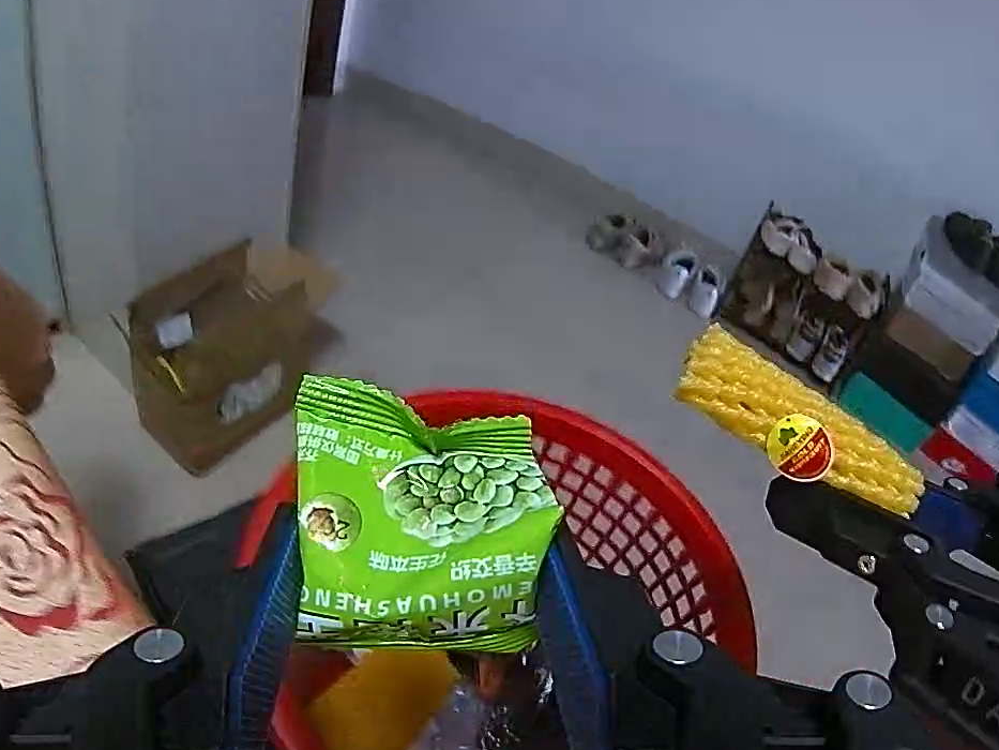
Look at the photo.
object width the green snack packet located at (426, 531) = 1.8 inches
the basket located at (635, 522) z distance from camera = 11.8 inches
